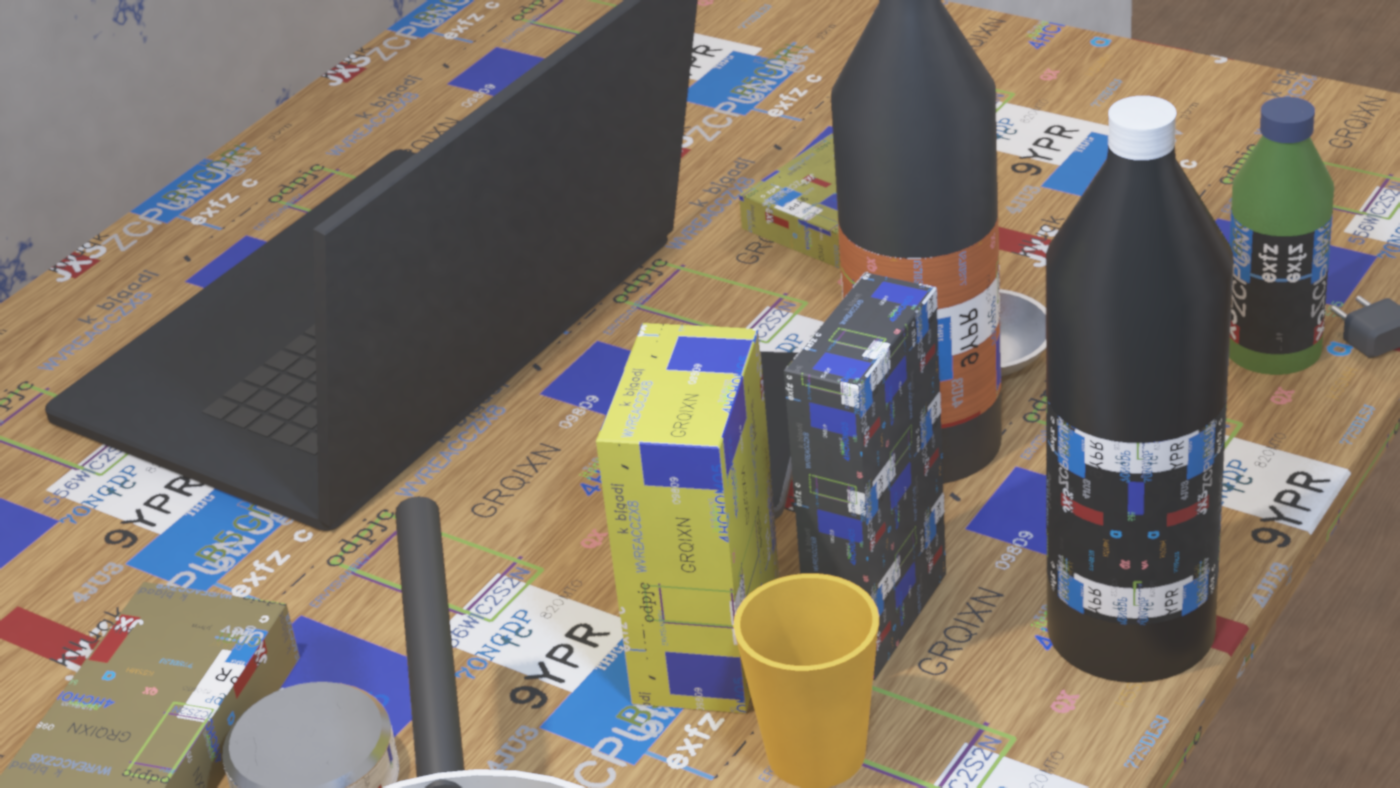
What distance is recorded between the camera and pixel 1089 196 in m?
1.158

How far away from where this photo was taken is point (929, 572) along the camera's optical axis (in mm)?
1337

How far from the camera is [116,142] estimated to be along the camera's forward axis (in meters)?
1.723

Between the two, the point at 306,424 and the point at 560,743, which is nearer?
the point at 560,743

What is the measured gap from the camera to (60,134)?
5.498ft

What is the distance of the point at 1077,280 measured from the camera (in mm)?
1159

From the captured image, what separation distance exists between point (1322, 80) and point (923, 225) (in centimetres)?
55.6

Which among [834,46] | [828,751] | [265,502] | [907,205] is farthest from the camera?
[834,46]

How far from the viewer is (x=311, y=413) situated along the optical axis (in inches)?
59.61

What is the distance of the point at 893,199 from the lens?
1318 mm

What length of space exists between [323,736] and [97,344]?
468mm

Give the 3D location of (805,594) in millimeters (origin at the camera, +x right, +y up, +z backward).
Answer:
(52, -100, -1239)

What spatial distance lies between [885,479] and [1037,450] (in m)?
0.223

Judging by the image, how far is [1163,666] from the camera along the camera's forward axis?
1.277m

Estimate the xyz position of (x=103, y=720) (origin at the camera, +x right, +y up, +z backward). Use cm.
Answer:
(-30.3, -16.6, -126.5)

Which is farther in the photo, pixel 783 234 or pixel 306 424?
pixel 783 234

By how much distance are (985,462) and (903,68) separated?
26.1 centimetres
